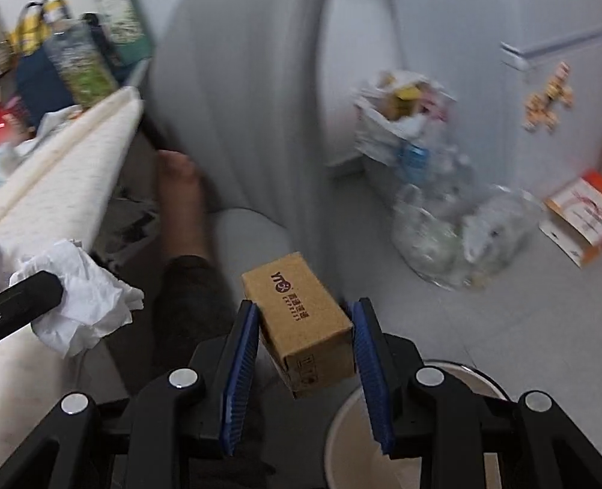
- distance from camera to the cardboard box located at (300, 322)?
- approximately 12.1 centimeters
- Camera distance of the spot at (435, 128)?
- approximately 93.8 centimeters
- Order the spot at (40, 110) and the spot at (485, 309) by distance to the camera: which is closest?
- the spot at (40, 110)
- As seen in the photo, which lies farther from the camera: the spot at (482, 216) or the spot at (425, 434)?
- the spot at (482, 216)
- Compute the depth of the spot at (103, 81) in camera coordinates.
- approximately 58.2 centimeters
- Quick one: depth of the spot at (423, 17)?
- approximately 83.0 centimeters
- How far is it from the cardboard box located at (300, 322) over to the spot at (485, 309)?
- approximately 91.5 centimeters
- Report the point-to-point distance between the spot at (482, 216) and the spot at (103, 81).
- approximately 86.5 centimeters
